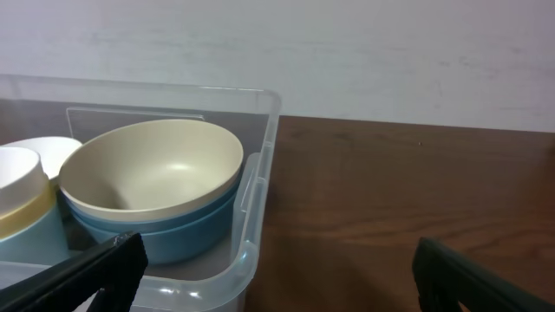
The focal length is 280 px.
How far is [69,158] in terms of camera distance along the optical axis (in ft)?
0.808

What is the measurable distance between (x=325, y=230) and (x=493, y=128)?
506 millimetres

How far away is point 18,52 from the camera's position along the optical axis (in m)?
0.590

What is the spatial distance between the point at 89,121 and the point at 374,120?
0.519 m

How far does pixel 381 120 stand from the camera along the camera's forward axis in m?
0.605

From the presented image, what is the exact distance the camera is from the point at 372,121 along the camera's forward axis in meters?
0.603

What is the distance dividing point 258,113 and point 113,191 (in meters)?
0.182

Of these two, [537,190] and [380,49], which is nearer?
[537,190]

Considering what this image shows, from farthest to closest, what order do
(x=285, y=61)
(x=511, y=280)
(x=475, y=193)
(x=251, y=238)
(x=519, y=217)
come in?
(x=285, y=61)
(x=475, y=193)
(x=519, y=217)
(x=511, y=280)
(x=251, y=238)

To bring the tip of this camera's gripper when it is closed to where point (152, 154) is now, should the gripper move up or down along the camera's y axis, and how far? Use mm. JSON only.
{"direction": "up", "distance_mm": 35}

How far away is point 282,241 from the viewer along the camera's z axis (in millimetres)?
313

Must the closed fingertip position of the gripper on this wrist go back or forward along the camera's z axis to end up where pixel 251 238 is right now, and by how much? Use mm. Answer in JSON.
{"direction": "forward", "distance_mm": 43}

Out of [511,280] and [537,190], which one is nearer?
[511,280]

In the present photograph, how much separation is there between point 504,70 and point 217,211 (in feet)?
2.007

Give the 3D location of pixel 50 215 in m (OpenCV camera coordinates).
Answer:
(-0.166, 0.045, 0.206)

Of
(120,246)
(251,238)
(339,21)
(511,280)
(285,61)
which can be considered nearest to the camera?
(120,246)

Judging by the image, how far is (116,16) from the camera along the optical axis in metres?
0.529

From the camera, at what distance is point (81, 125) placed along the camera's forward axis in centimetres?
39.0

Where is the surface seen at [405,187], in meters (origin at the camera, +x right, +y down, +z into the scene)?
(0.189, 0.047, 0.406)

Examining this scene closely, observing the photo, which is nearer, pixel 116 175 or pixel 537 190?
pixel 116 175

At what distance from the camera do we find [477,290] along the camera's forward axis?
0.063 m

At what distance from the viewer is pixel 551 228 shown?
1.125 ft

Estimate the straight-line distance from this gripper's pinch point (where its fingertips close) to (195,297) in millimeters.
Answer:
45

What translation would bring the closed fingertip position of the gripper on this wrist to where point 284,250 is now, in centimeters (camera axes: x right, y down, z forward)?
(1.1, 6.8, 20.7)

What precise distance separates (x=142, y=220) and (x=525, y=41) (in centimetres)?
68.1

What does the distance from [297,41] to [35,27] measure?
0.527m

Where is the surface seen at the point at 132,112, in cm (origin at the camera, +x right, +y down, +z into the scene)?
(-18.8, -5.6, 36.9)
